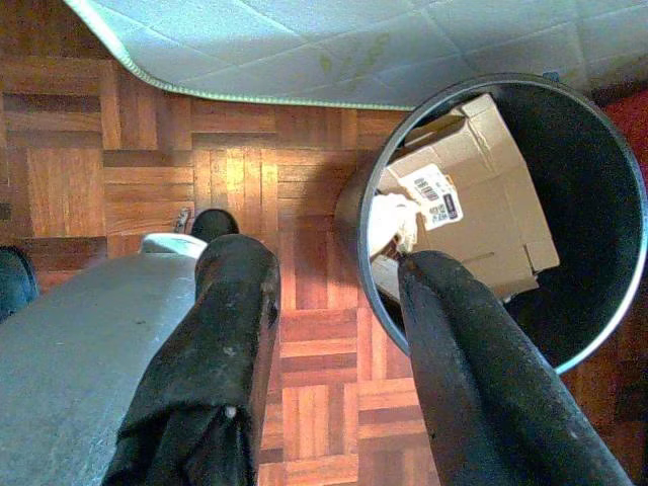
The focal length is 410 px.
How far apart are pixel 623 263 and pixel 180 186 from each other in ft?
1.792

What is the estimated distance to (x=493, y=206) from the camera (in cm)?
45.4

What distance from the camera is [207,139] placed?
0.601 metres

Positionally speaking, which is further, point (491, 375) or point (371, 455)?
point (371, 455)

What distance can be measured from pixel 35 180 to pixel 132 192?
12.8 cm

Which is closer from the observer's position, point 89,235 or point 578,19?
point 578,19

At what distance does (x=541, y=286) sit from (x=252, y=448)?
0.472 meters

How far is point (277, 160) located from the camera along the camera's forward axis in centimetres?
62.8

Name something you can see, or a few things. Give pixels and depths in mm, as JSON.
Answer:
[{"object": "crumpled cardboard box", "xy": [476, 201], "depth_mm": 460}]

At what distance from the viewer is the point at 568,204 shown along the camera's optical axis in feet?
1.463

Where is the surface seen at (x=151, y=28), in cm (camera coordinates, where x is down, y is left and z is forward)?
(-17.6, 14.5, 34.2)

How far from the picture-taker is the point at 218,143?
60.5 cm

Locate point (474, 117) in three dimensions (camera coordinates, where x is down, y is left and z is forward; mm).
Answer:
(-118, -146, 398)

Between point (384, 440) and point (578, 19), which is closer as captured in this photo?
point (578, 19)

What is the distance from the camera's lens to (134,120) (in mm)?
584

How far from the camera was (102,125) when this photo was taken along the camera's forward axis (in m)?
0.578

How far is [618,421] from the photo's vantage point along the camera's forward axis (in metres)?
0.761

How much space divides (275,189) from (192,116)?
0.521 feet
